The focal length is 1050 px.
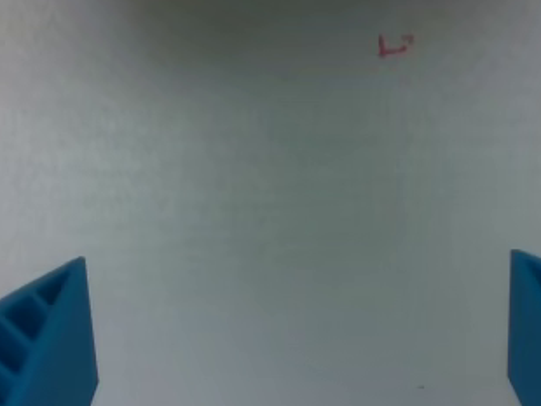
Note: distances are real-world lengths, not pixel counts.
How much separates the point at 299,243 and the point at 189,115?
0.056 m

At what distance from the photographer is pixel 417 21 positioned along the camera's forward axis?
321mm

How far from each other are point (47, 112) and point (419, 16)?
4.67 inches

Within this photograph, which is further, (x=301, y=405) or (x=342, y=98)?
(x=301, y=405)

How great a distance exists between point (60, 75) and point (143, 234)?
0.189 ft

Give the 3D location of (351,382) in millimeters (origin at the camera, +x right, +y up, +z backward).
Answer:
(28, -62, -362)

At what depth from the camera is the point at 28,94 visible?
329 millimetres

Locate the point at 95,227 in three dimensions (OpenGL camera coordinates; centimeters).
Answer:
(-5.7, -0.8, -34.4)

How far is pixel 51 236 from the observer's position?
34.5 centimetres

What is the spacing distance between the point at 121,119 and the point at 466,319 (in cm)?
13.3

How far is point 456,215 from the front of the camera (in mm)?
342

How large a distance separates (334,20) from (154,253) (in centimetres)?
9.6

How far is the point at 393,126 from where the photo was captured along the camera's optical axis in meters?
0.332

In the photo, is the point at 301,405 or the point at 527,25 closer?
the point at 527,25

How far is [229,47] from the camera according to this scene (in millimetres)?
323

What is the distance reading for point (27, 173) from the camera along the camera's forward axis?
338 mm

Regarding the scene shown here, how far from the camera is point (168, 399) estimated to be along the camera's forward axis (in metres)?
0.365

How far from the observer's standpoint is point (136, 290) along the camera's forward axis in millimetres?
351

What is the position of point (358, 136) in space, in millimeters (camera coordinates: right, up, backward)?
(28, 21, -333)

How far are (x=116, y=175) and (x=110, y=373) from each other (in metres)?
0.071
